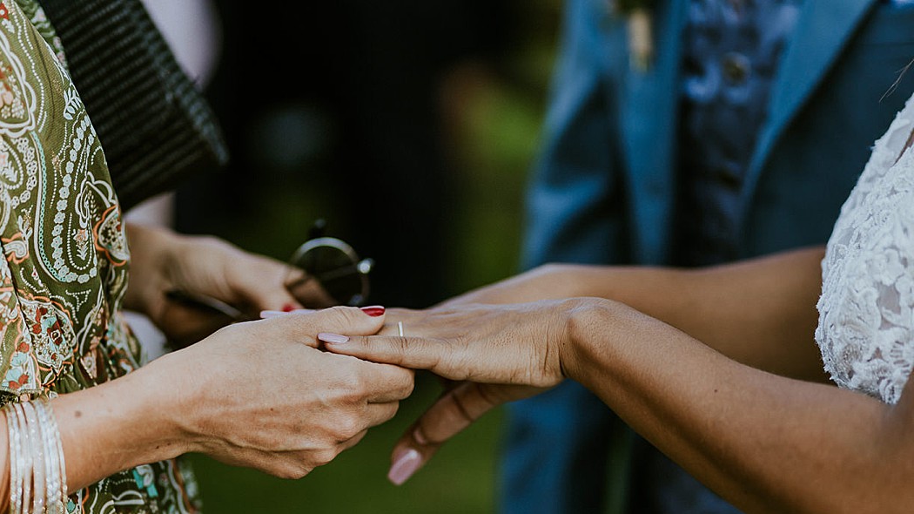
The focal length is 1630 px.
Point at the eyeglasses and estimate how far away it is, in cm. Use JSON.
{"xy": [306, 278], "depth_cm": 82.9}
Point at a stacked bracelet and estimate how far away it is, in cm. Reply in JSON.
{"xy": [33, 476], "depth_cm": 65.8}
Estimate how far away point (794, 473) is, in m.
0.66
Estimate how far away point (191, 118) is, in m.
0.79
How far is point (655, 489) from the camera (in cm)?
100.5
